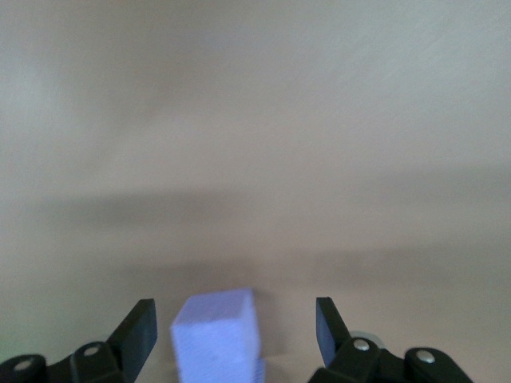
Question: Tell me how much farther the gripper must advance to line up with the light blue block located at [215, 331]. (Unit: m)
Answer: 0.049

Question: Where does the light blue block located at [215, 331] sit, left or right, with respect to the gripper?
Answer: left

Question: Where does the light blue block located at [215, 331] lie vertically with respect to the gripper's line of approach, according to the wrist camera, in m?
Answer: 0.044 down

